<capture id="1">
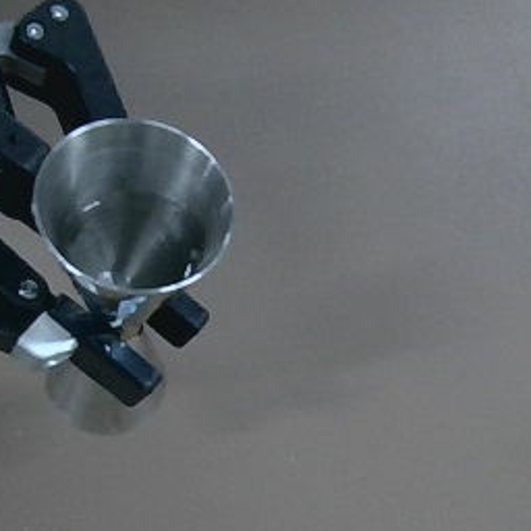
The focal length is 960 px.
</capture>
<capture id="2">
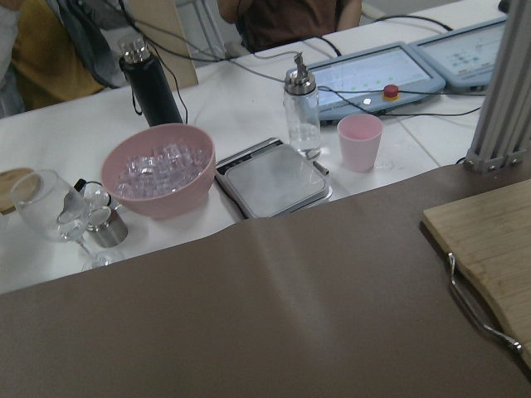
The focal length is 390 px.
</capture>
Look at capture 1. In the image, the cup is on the left.
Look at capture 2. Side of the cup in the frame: right.
